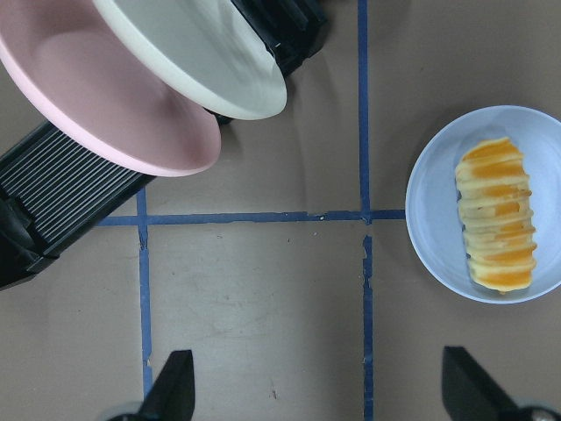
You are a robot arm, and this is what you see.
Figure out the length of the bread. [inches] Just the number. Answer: 6
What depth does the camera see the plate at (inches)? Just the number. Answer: 17
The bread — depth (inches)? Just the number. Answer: 15
